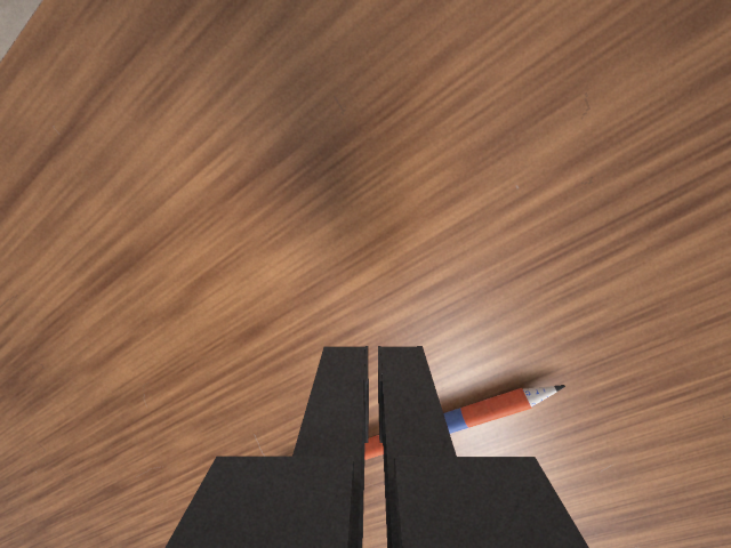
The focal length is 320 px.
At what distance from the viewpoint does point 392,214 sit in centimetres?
11.4

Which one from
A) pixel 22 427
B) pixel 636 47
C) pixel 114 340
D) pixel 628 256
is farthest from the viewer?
pixel 22 427

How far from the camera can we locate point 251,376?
15.2 cm

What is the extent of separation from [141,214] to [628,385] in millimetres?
211

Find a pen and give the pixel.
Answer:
(482, 412)

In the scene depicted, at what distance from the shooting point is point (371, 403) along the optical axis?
152 mm

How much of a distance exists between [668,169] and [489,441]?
13.1cm

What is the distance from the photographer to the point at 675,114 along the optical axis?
9.4cm

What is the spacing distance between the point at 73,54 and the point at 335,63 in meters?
0.087

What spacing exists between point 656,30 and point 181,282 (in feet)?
0.591

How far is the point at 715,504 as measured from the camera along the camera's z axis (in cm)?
15.6

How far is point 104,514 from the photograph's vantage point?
0.215m

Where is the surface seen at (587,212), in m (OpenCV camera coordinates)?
(0.076, -0.021, 0.108)

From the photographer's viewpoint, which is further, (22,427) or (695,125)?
(22,427)

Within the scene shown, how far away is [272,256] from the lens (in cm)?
12.6

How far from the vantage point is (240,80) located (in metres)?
0.102

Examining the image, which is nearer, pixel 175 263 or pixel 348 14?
pixel 348 14

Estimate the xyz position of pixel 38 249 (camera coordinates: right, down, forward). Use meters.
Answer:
(-0.140, -0.010, 0.135)
